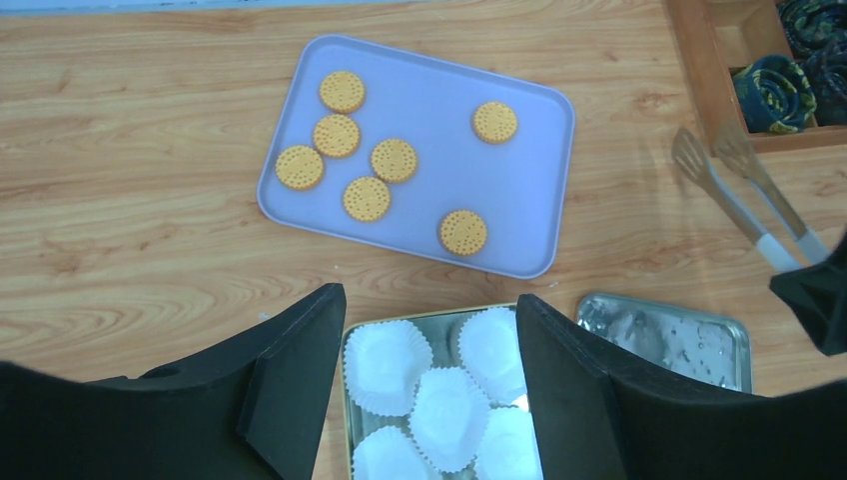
Can the hand, opened 7 centimetres, get around the cookie at <495, 119>? Return a boolean.
true
Report the longest visible dimension of the pale purple tray at <503, 180>. Roughly is fine. Spell it out.
thirty-one centimetres
